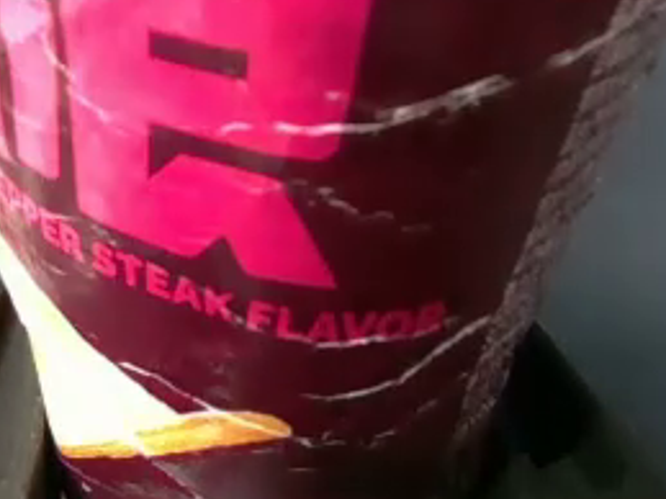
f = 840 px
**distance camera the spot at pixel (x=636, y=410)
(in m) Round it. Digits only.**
0.20

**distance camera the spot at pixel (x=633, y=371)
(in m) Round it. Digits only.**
0.21

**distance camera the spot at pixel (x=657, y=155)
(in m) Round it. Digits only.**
0.27

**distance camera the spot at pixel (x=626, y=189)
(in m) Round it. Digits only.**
0.26

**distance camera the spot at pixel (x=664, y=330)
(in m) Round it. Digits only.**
0.22

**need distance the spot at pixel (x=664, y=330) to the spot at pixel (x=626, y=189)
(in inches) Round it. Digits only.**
2

